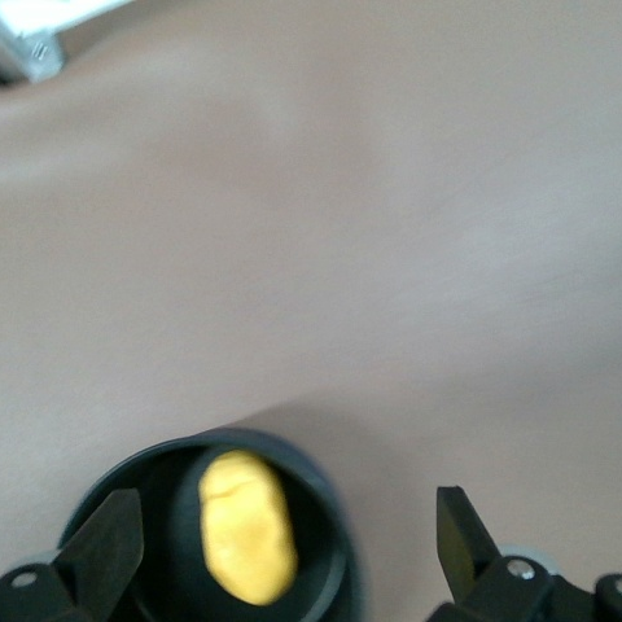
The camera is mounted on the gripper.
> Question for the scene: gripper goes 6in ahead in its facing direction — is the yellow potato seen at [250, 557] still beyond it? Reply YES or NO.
NO
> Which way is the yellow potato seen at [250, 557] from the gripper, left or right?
left
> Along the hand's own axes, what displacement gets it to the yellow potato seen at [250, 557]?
1.2in left, 3.8in down, 4.6in forward
